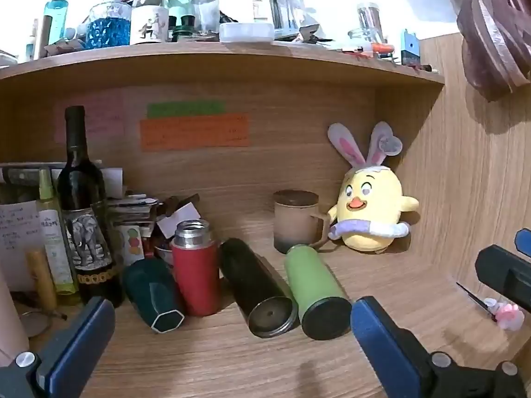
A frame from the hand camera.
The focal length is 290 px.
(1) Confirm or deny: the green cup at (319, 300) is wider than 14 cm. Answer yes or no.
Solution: no
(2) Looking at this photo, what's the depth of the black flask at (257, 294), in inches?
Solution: 13.4 in
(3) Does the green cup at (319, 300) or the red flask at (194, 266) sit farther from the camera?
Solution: the red flask
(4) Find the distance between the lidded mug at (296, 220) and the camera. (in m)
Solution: 0.532 m
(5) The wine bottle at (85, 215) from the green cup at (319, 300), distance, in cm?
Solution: 31.2 cm
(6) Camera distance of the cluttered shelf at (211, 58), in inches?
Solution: 12.5 in
